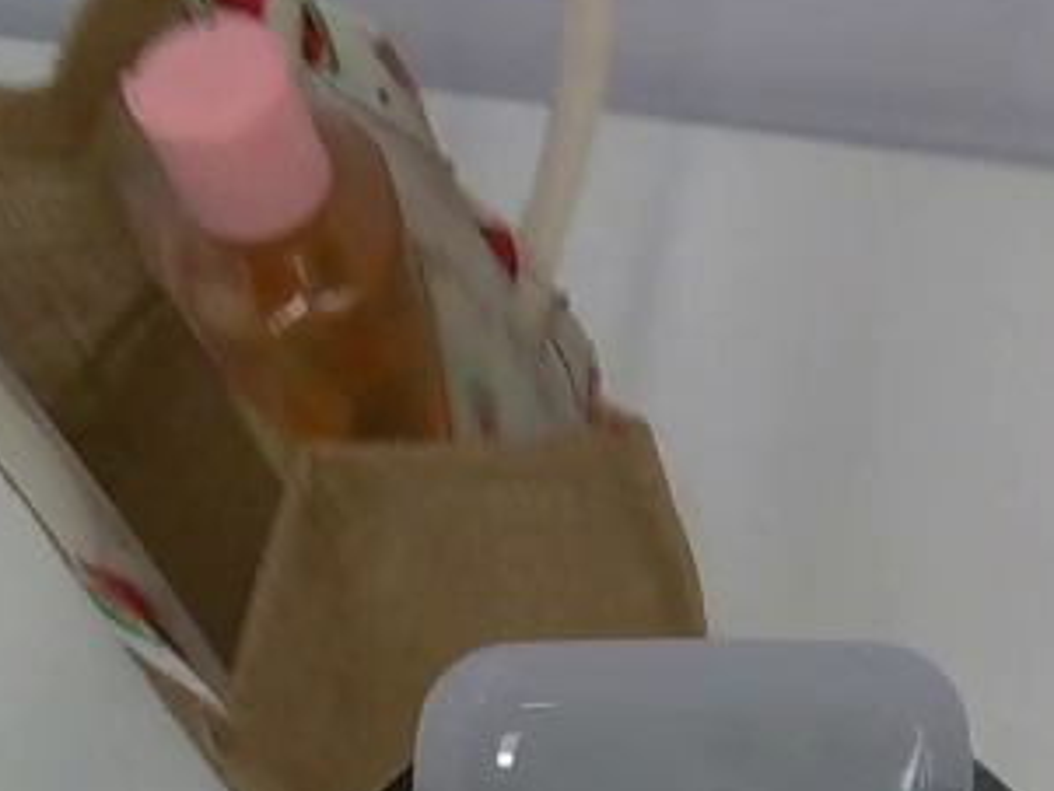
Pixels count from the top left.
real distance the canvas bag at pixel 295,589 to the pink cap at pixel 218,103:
9.6 centimetres.
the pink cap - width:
3.0 centimetres.
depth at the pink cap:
26.6 centimetres.
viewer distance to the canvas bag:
27.1 centimetres.
